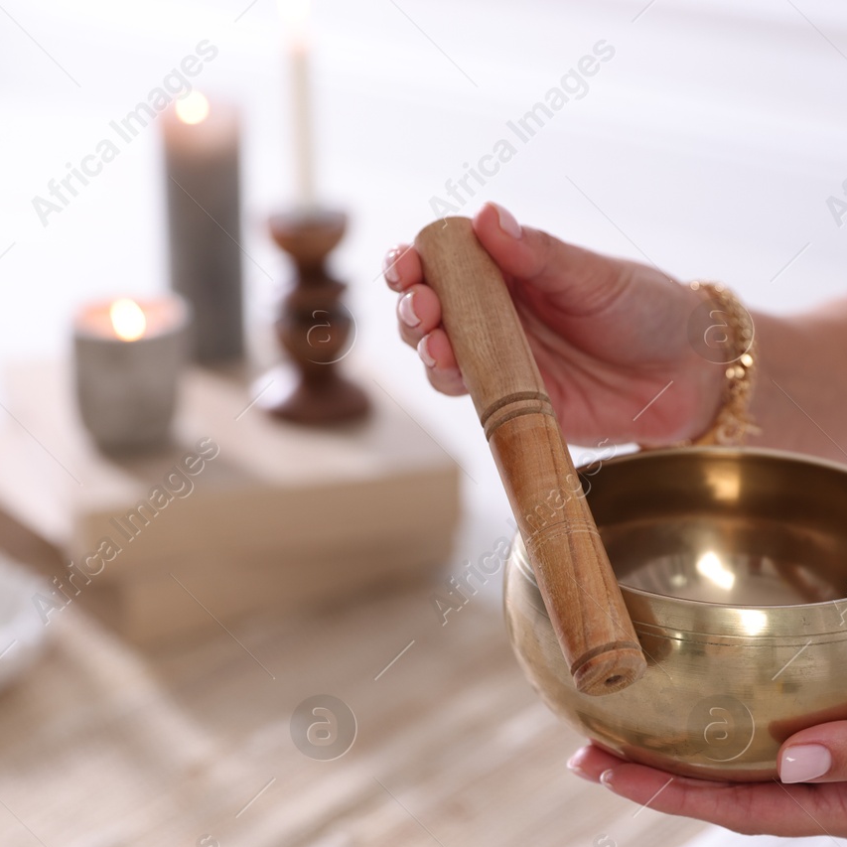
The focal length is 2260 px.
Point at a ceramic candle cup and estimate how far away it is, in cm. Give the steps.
Position in the image: (130, 370)
Opposite edges: (119, 452), (140, 301)
Span in the image = √((140 - 119)² + (452 - 301)²) = 152 px
Actual span ≈ 7.9 cm
Distance = focal length × actual span / span in the image = 2260 × 7.9 / 152 = 117.5 cm
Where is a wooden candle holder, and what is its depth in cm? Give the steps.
Position in the image: (315, 323)
Opposite edges: (307, 210), (323, 424)
Span in the image = √((323 - 307)² + (424 - 210)²) = 215 px
Actual span ≈ 11.8 cm
Distance = focal length × actual span / span in the image = 2260 × 11.8 / 215 = 124.0 cm
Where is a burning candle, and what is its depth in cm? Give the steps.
Position in the image: (207, 221)
Opposite edges: (194, 90), (216, 360)
Span in the image = √((216 - 194)² + (360 - 90)²) = 271 px
Actual span ≈ 15.3 cm
Distance = focal length × actual span / span in the image = 2260 × 15.3 / 271 = 127.6 cm
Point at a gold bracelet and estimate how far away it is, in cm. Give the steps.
Position in the image: (736, 368)
Opposite edges: (729, 288), (734, 445)
Span in the image = √((734 - 729)² + (445 - 288)²) = 157 px
Actual span ≈ 6.0 cm
Distance = focal length × actual span / span in the image = 2260 × 6.0 / 157 = 86.4 cm
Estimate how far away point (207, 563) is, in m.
1.176
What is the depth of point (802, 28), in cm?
170.0
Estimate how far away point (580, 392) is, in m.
0.858
